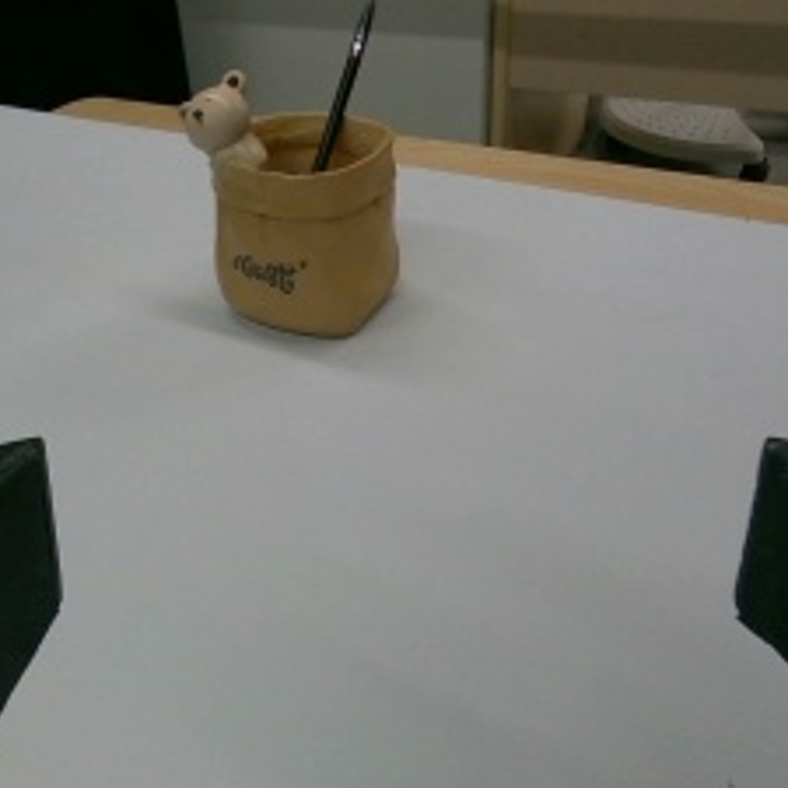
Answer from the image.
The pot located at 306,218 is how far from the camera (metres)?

Around 0.300 m.

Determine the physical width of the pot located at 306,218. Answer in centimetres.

Around 7.5 cm.

